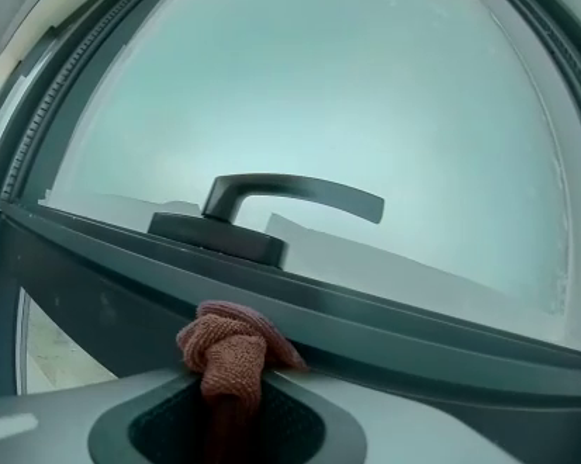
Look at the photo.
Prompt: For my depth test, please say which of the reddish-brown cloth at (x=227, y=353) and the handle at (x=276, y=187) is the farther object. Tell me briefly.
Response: That would be the handle.

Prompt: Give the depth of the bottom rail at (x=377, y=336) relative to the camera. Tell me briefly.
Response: About 87 mm.

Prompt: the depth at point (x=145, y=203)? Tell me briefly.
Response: The depth is 199 mm.

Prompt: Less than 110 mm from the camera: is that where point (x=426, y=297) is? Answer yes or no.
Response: no

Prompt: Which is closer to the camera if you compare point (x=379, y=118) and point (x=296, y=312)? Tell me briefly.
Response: Should be point (x=296, y=312).

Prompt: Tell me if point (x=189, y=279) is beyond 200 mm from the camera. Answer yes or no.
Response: no

